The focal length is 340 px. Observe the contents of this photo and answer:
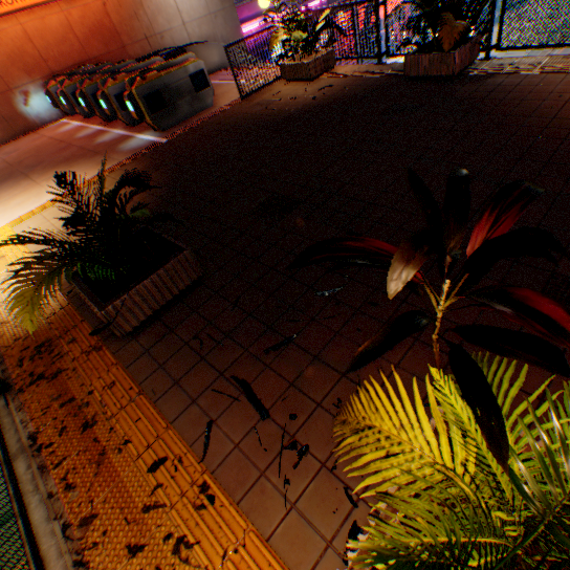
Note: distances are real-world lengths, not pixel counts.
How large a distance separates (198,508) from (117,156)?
818 centimetres

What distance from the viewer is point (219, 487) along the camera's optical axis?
2.24m

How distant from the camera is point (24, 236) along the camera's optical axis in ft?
10.5

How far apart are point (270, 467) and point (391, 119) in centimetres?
564

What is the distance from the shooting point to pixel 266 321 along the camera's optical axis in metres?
3.18

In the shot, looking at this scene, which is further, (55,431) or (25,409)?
(25,409)

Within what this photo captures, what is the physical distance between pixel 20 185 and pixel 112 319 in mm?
7482

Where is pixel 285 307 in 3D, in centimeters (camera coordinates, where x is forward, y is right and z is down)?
(324, 1, 22)

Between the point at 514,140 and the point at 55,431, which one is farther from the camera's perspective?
the point at 514,140

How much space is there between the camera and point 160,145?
311 inches

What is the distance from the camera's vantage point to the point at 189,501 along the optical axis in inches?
87.6

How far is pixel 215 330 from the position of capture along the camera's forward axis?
3278mm

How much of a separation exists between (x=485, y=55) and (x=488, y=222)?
7784mm

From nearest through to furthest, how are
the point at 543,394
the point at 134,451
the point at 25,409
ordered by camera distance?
the point at 543,394 < the point at 134,451 < the point at 25,409

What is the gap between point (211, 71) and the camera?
12.3 metres

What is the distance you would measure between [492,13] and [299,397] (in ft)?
25.4

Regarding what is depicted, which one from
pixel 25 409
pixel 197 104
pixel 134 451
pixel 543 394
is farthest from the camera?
pixel 197 104

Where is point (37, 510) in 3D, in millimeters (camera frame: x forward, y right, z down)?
(2597, -1831, 1677)

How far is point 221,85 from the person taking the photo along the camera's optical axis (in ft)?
35.5

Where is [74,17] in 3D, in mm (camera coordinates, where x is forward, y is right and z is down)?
(12700, -7601, -9745)

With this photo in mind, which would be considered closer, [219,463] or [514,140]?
[219,463]

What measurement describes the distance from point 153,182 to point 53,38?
10928mm

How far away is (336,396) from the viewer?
246 cm
